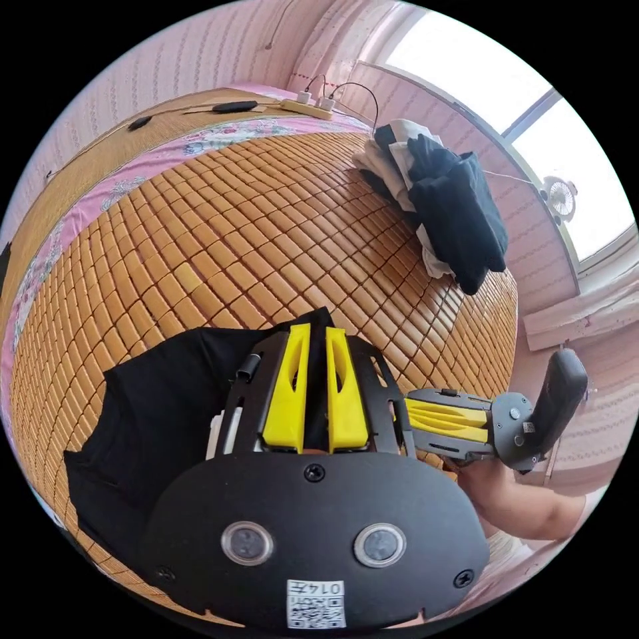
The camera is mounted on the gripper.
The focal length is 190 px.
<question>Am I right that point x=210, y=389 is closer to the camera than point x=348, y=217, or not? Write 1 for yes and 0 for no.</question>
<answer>1</answer>
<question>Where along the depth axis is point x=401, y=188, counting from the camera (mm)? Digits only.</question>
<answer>269</answer>
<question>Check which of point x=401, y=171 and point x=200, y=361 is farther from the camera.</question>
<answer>point x=401, y=171</answer>
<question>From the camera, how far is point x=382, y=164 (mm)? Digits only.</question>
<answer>273</answer>
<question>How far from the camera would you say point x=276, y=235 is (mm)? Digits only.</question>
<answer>222</answer>
